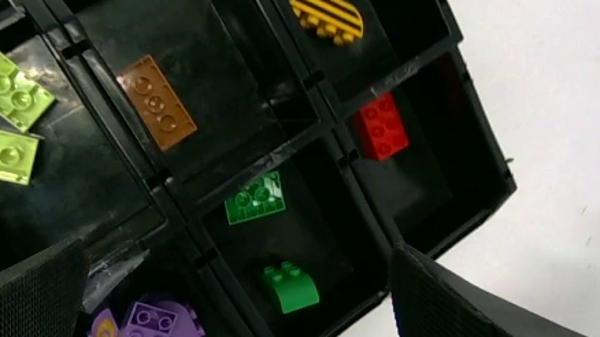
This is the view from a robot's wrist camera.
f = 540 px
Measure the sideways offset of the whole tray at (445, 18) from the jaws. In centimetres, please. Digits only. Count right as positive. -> +13.8
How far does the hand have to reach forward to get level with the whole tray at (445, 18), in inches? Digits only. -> 10.1
